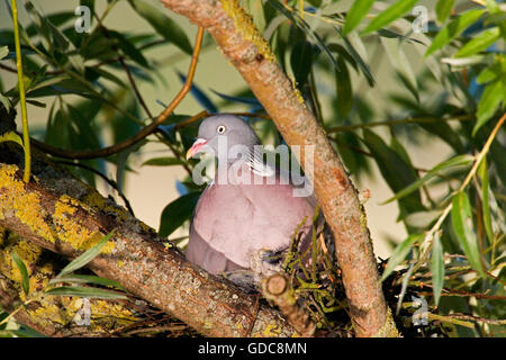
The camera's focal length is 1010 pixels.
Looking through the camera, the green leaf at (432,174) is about 3.3 ft away.
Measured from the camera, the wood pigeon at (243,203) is 4.5 ft away.
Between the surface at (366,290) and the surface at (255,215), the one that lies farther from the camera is the surface at (255,215).
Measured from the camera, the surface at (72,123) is 5.7 ft away.
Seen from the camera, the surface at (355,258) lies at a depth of 3.7 ft.
